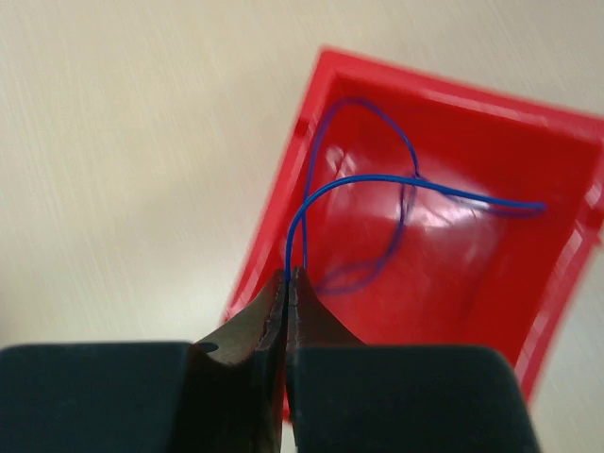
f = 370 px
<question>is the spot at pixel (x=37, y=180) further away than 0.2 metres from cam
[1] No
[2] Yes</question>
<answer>2</answer>
